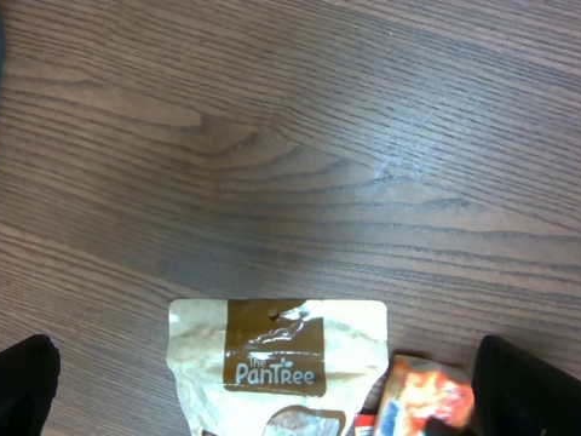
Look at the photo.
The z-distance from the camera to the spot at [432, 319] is 28.6 cm.
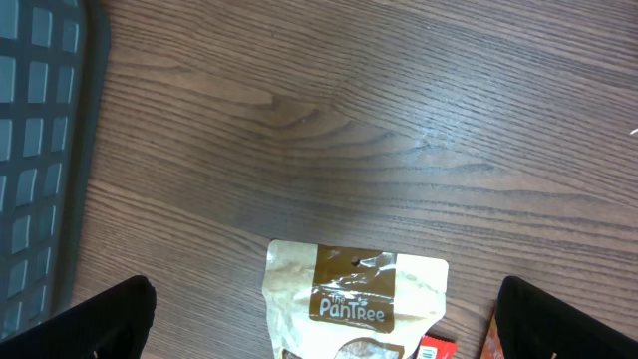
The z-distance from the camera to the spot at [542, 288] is 27.5 cm.
